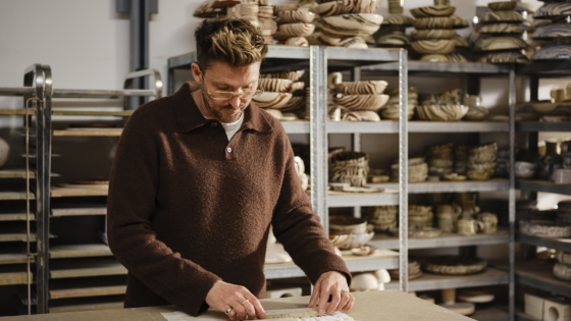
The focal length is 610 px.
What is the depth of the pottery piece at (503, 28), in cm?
333.2
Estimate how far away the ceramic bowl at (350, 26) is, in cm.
284.4
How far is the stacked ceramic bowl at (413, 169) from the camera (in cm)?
334.0
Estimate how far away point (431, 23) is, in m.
3.29
